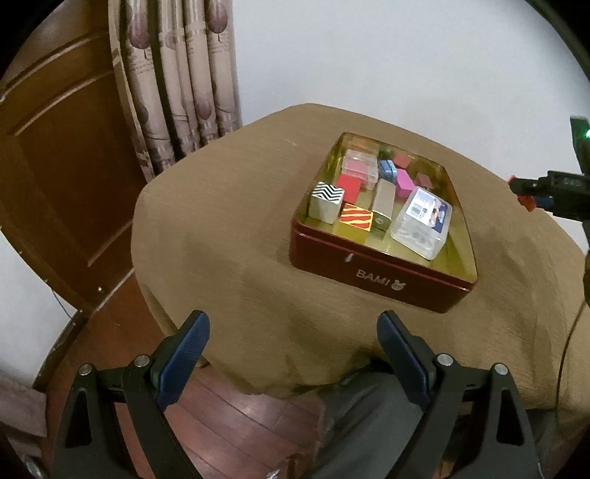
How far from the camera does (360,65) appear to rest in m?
0.460

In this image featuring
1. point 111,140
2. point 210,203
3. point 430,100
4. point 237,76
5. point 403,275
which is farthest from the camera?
point 237,76

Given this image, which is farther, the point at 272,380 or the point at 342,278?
the point at 272,380

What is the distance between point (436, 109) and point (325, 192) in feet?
1.685

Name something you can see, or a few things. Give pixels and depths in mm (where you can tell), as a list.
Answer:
- clear plastic case (422, 221)
- red tin (372, 273): 186 mm

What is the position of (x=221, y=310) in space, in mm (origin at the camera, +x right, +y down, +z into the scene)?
(-90, 76, 268)

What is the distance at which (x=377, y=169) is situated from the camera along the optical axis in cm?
30.5

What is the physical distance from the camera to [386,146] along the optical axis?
1.044 feet

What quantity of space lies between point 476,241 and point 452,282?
0.578 feet

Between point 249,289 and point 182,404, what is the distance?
0.652 meters

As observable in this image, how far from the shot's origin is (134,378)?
5.5 centimetres

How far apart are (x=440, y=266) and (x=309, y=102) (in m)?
0.617

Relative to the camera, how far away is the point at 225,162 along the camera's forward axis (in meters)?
0.352

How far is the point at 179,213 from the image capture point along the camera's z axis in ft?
0.897

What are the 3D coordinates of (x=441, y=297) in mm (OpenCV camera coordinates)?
(140, 46, 178)

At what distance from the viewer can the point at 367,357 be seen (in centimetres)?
19.9

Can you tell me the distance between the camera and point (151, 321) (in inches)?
28.96

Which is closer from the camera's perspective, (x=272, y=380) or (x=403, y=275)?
(x=403, y=275)
